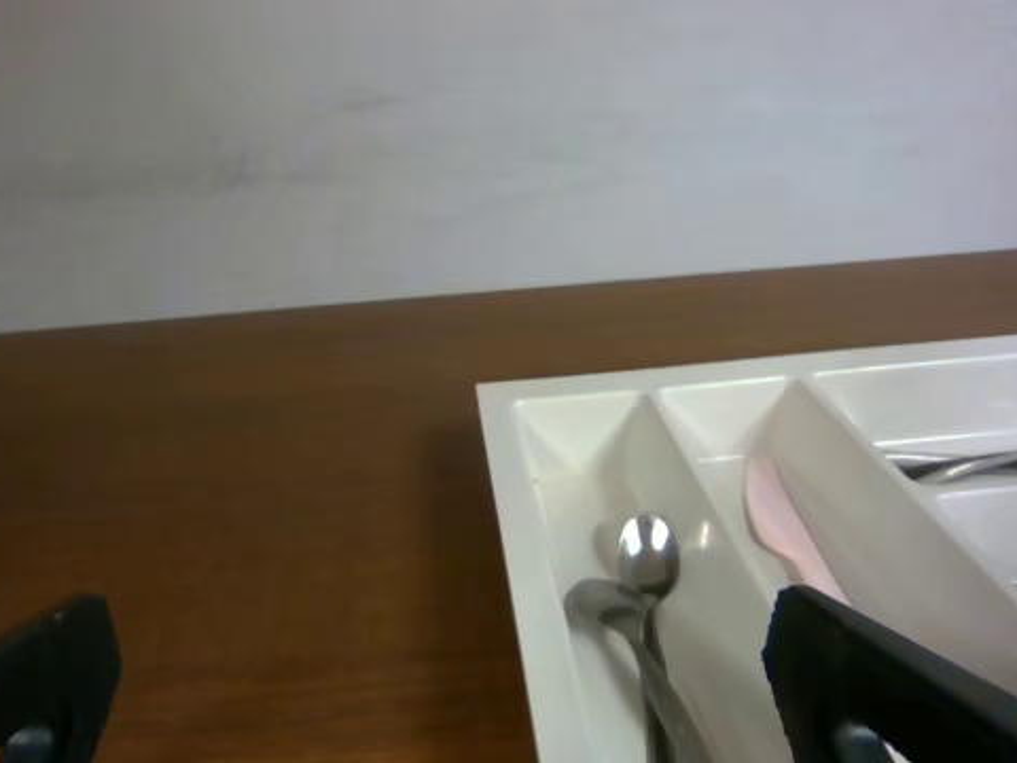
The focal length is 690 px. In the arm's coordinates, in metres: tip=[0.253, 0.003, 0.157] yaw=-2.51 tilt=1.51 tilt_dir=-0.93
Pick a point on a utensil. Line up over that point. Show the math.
Utensil: at (611, 605)
Spot straight below the gripper: below the picture
Gap right in the picture: about 0.061 m
Gap up in the picture: about 0.149 m
Picture right, in the arm's axes = (cos(yaw), sin(yaw)) = (cos(-2.51), sin(-2.51)) = (-0.807, -0.590)
Picture up, in the arm's axes = (-sin(yaw), cos(yaw)) = (0.590, -0.807)
Move = gap right * picture right + gap up * picture up = 0.061 * (-0.807, -0.590) + 0.149 * (0.590, -0.807) = (0.039, -0.156) m
New position = tip + move = (0.253, 0.003) + (0.039, -0.156) = (0.292, -0.153) m
Length of the move = sqrt(0.039^2 + (-0.156)^2) = 0.161 m
Lined up before the move (within 0.02 m)? 0.161 >= 0.02, so no
